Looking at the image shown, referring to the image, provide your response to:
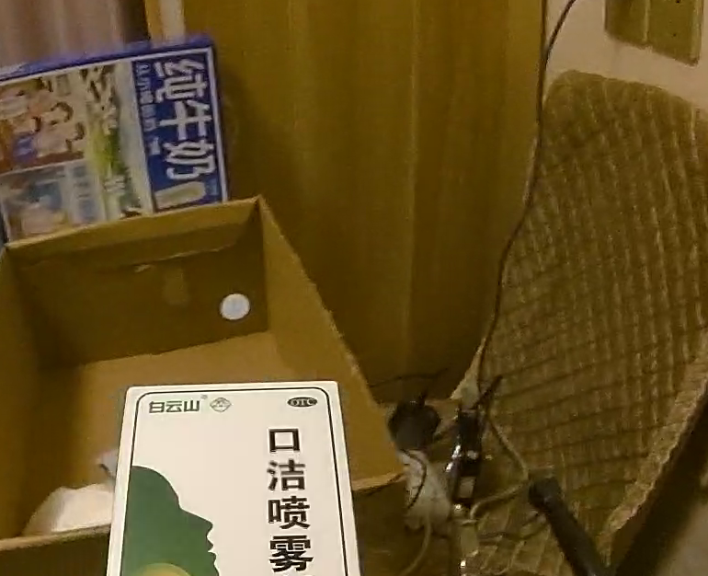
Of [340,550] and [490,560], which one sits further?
[490,560]

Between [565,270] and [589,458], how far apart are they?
0.236m

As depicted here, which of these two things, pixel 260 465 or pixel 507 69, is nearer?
pixel 260 465

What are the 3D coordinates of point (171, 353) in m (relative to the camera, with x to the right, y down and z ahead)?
(-0.156, 0.055, 0.574)

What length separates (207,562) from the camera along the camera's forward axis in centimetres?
12.0

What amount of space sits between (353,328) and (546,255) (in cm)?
32.6

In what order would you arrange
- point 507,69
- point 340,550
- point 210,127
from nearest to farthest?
point 340,550 < point 210,127 < point 507,69

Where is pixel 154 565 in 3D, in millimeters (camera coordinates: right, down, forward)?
(-37, 52, 118)

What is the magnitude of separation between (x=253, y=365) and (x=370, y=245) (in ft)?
1.547

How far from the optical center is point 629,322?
735 millimetres

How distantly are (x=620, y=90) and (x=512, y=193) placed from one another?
32.1 cm

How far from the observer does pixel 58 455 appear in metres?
0.460

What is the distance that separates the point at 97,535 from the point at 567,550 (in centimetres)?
32.7

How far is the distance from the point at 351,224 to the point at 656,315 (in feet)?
1.472

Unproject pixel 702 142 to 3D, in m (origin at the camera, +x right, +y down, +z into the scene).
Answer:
(0.348, -0.160, 0.617)

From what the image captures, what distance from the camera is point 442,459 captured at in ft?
2.849

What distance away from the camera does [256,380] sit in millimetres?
545

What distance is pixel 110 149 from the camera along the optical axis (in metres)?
0.737

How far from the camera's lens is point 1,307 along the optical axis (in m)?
0.446

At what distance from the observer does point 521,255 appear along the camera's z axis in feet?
3.067

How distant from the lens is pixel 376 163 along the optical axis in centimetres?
94.9

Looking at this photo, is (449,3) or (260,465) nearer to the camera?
(260,465)

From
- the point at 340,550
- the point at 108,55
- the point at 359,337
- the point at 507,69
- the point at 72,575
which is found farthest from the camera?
the point at 359,337
